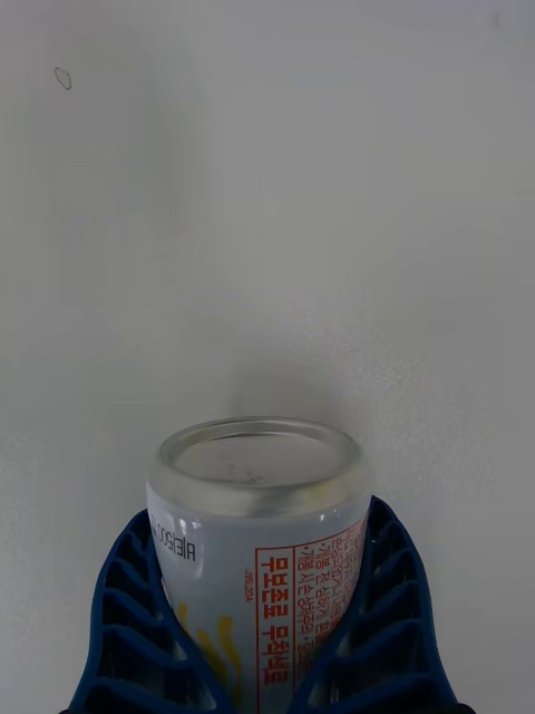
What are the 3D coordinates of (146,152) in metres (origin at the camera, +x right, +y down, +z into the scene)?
(-0.035, -0.060, 0.127)

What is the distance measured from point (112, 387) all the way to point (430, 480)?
103 mm

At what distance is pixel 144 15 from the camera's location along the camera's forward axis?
0.124 m

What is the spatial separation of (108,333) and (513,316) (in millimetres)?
125

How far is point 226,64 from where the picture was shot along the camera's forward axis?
0.416ft

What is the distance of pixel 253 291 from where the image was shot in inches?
5.19

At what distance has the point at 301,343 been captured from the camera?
134mm

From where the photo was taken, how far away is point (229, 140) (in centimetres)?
12.8

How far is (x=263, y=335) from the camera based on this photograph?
13.3 cm

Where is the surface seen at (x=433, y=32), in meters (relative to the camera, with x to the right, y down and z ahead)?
(0.050, -0.097, 0.130)

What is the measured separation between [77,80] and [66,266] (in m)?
0.053

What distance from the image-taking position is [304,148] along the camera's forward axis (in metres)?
0.130

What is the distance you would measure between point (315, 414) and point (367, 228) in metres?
0.059

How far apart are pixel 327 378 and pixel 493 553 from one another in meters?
0.080

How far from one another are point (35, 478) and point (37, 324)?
4.7 centimetres

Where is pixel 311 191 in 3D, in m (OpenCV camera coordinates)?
(0.014, -0.050, 0.131)

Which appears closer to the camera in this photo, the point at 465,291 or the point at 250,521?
the point at 250,521

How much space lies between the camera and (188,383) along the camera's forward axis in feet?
0.435

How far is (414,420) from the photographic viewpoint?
0.137 meters

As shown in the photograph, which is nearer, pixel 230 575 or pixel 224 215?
pixel 230 575

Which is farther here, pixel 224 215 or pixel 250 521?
pixel 224 215
